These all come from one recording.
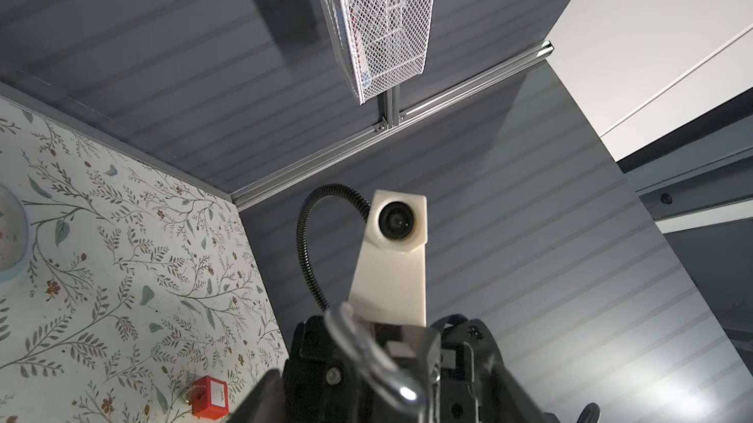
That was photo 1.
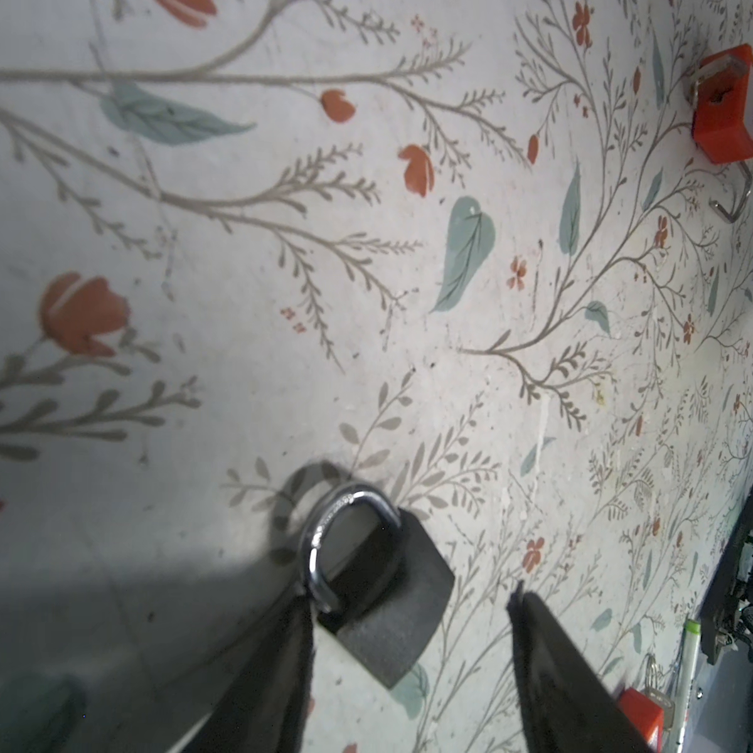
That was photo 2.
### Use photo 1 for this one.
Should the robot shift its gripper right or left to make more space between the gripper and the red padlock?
right

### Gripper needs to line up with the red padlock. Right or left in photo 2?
right

